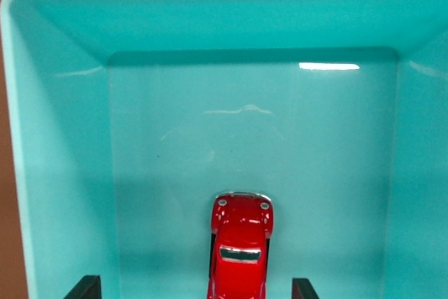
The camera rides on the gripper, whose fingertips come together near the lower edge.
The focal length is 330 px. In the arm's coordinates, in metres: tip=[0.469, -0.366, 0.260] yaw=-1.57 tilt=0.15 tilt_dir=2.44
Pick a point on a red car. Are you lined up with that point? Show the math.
Red car: pixel (240, 258)
Spot straight below the gripper: (215, 221)
Offset right in the image: about 0.020 m
Offset up in the image: about -0.018 m
Image right, in the arm's axes = (cos(yaw), sin(yaw)) = (cos(-1.57), sin(-1.57)) = (0.001, -1.000)
Image up, in the arm's axes = (-sin(yaw), cos(yaw)) = (1.000, 0.001)
Move = offset right * image right + offset up * image up = 0.020 * (0.001, -1.000) + (-0.018) * (1.000, 0.001) = (-0.018, -0.020) m
Goal = tip + move = (0.469, -0.366) + (-0.018, -0.020) = (0.451, -0.386) m
Distance to move = sqrt((-0.018)^2 + (-0.020)^2) = 0.027 m
Lined up (within 0.02 m)? 0.027 >= 0.02, so no
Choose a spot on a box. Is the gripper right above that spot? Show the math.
Box: pixel (64, 183)
Spot straight below the gripper: (215, 221)
Offset right in the image: about -0.094 m
Offset up in the image: about 0.038 m
Image right, in the arm's axes = (cos(yaw), sin(yaw)) = (cos(-1.57), sin(-1.57)) = (0.001, -1.000)
Image up, in the arm's axes = (-sin(yaw), cos(yaw)) = (1.000, 0.001)
Move = offset right * image right + offset up * image up = -0.094 * (0.001, -1.000) + 0.038 * (1.000, 0.001) = (0.038, 0.094) m
Goal = tip + move = (0.469, -0.366) + (0.038, 0.094) = (0.507, -0.272) m
Distance to move = sqrt(0.038^2 + 0.094^2) = 0.101 m
Lined up (within 0.02 m)? 0.101 >= 0.02, so no
